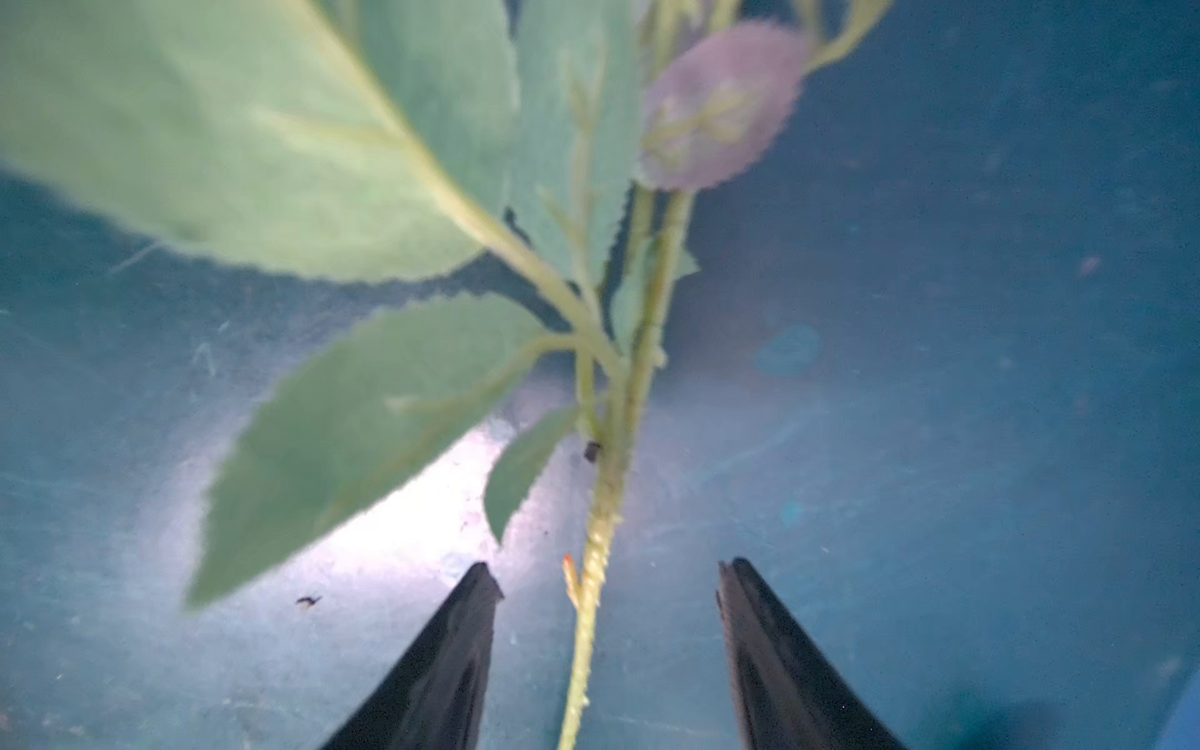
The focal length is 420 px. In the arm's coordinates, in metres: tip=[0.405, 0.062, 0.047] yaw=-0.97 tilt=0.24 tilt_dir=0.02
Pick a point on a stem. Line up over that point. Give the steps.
Stem: pixel (604, 507)
Going straight down, the gripper lands at: (585, 508)
Offset right in the picture ≈ 0.006 m
Offset up in the picture ≈ 0.000 m
Picture right, in the arm's axes = (cos(yaw), sin(yaw)) = (cos(-0.97), sin(-0.97)) = (0.565, -0.825)
Picture up, in the arm's axes = (-sin(yaw), cos(yaw)) = (0.825, 0.565)
Move = offset right × picture right + offset up × picture up = 0.006 × (0.565, -0.825) + 0.000 × (0.825, 0.565) = (0.003, -0.005) m
Target = tip + move = (0.405, 0.062) + (0.003, -0.005) = (0.408, 0.057) m
Length of the move = √(0.003² + (-0.005)²) = 0.006 m
Lined up to begin with (within 0.02 m)? 0.006 < 0.02, so yes
